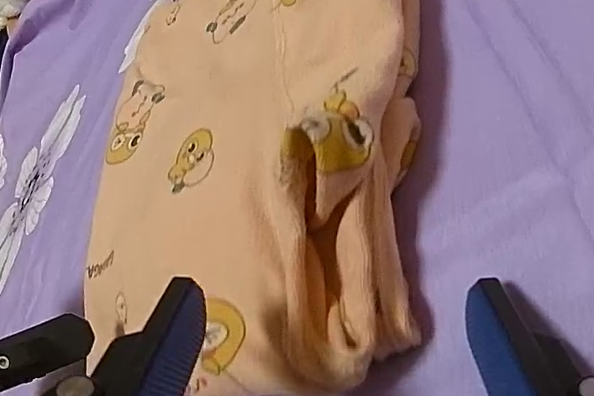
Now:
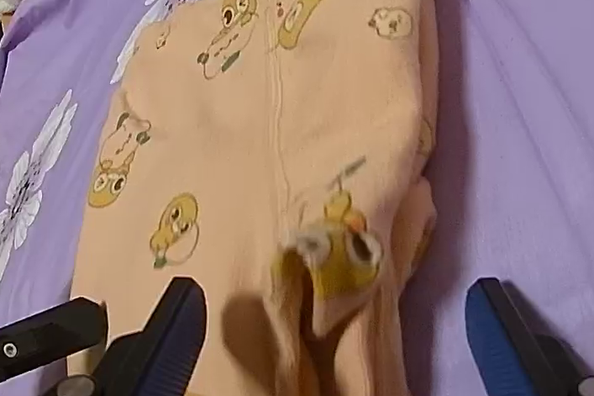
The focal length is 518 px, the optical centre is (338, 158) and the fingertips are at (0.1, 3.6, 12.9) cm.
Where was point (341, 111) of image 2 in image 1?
[336, 41]
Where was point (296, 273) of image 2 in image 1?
[301, 157]
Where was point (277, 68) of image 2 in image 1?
[280, 22]
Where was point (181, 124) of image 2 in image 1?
[194, 80]
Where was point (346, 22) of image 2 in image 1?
out of view
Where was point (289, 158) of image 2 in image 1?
[292, 85]
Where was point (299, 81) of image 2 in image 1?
[300, 27]
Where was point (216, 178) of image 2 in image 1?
[228, 113]
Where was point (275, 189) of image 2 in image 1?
[281, 110]
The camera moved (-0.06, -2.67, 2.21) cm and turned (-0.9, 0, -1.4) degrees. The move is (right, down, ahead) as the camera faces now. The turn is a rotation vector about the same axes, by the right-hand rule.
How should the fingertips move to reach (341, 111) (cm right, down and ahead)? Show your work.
Match in image 1: (336, 41)
Lens distortion: small
With the camera's turn undone = (336, 41) rotated by (0.9, 0, 1.4) degrees = (339, 32)
Disparity in y = 32 - 111 = -79 px
Pixels from centre = 32 - 158 = -126 px
Depth = (focal length * move down - pixels from centre * move ahead) / disparity = (518 * (-2.67) - (-126) * 2.21) / (-79) = (-1383.06 - (-278.46)) / (-79) = -1104.6 / (-79) = 14.0 cm
Right of the camera = (x - centre x) * depth / focal length = (341 - 338) * 14.0 / 518 = 0.1 cm
Down from the camera = (y - centre y) * depth / focal length = (111 - 158) * 14.0 / 518 = -1.3 cm
Offset = (right, down, depth) - fingertips = (0.1, -1.3, 14.0) - (0.1, 3.6, 12.9) = (0.0, -4.9, 1.1) cm
Would closing now pinch that exact spot? no
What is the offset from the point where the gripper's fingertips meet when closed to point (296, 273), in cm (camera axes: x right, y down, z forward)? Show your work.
Match in image 1: (301, 157)
Lens distortion: small
With the camera's turn undone = (301, 157) rotated by (0.9, 0, 1.4) degrees = (301, 148)
Disparity in y = 148 - 273 = -125 px
Pixels from centre = 148 - 158 = -10 px
Depth = (focal length * move down - pixels from centre * move ahead) / disparity = (518 * (-2.67) - (-10) * 2.21) / (-125) = (-1383.06 - (-22.1)) / (-125) = -1360.96 / (-125) = 10.9 cm
Right of the camera = (x - centre x) * depth / focal length = (296 - 338) * 10.9 / 518 = -0.9 cm
Down from the camera = (y - centre y) * depth / focal length = (273 - 158) * 10.9 / 518 = 2.4 cm
Offset = (right, down, depth) - fingertips = (-0.9, 2.4, 10.9) - (0.1, 3.6, 12.9) = (-1.0, -1.2, -2.0) cm
Would closing now pinch that exact spot? maybe
